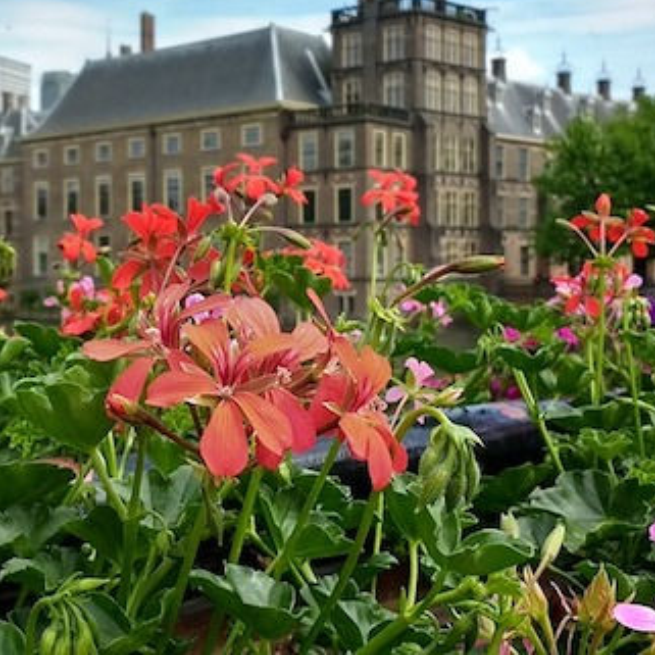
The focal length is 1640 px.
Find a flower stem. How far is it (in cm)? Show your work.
Location: (345, 570)
Edge pixels: (307, 651), (380, 492)
Size in the image = sqrt((380 - 307)^2 + (651 - 492)^2) = 175 px
True size: about 5.7 cm
Distance = focal length * true size / size in the image = 1640 * 5.7 / 175 = 53.4 cm
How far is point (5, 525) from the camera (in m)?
0.541
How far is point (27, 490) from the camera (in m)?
0.542
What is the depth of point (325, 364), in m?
0.528
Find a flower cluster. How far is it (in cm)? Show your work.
Location: (252, 382)
Edge pixels: (92, 341), (402, 447)
Size in the image = sqrt((402 - 92)^2 + (447 - 341)^2) = 328 px
True size: about 10.6 cm
Distance = focal length * true size / size in the image = 1640 * 10.6 / 328 = 53.0 cm
